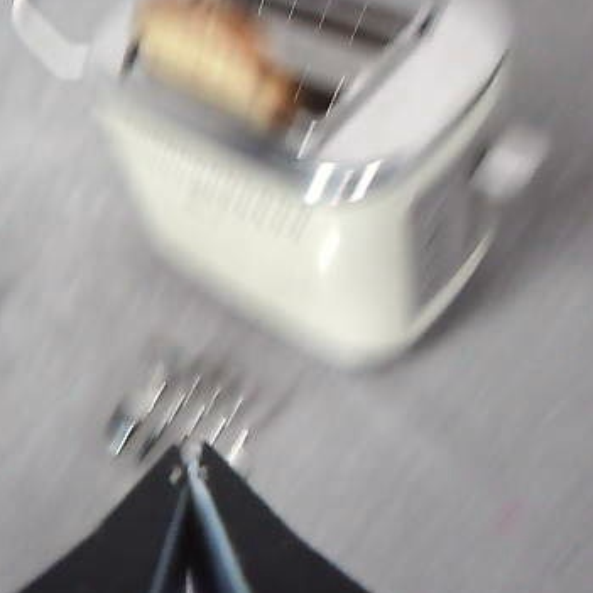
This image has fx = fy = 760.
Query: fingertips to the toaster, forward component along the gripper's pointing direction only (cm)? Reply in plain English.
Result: The gripper's remaining advance to be level with the toaster is 28.0cm.
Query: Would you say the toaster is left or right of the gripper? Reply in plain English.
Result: Measured against the claw, the toaster lies right.
